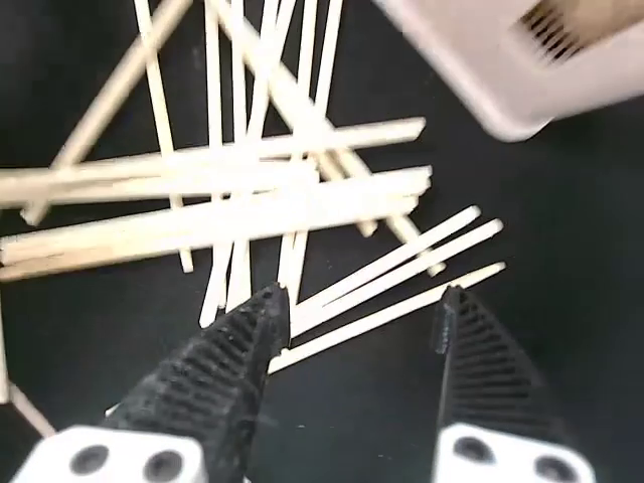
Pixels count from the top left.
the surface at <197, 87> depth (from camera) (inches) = 8.1
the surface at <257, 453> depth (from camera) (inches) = 8.6
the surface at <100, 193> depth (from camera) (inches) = 8.0
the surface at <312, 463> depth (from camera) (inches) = 8.7
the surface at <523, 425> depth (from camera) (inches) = 3.3
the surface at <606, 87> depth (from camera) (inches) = 6.0
